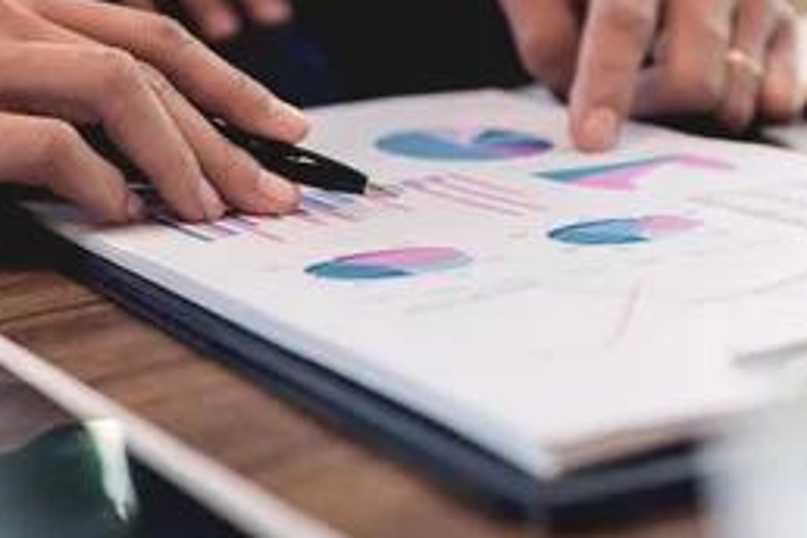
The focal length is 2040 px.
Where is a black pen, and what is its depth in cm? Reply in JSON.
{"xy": [267, 157], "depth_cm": 70.2}
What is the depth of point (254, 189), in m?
0.678
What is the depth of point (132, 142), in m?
0.669
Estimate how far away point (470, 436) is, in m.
0.479
